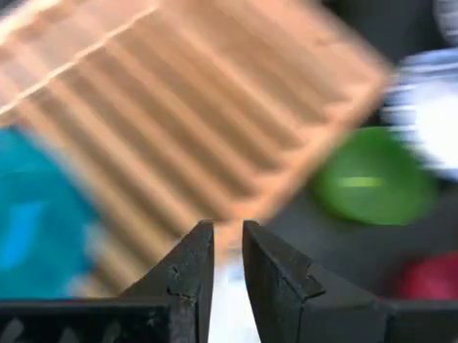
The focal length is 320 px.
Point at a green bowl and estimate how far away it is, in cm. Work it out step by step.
Location: (373, 184)
Endpoints: (338, 150), (409, 221)
Size in pixels = sqrt((409 - 338)^2 + (221 - 150)^2) = 100 px
Actual size ≈ 12.6 cm
Depth = focal length * actual size / size in pixels = 320 * 12.6 / 100 = 40.3 cm
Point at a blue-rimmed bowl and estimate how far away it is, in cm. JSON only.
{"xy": [446, 106], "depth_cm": 45.0}
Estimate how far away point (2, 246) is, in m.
0.17
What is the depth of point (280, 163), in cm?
23.8
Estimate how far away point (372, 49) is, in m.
0.47
